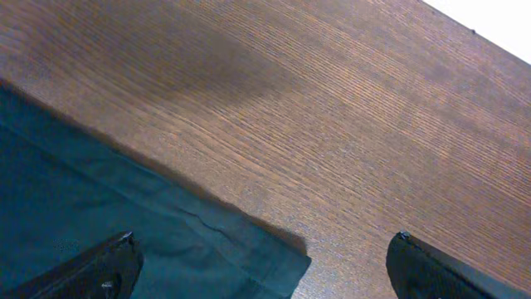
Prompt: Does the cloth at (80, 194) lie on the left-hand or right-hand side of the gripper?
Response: left

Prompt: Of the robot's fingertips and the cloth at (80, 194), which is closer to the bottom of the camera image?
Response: the robot's fingertips

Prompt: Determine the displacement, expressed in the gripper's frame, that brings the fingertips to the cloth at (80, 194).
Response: 14.3 cm left, 4.8 cm down, 10.1 cm forward

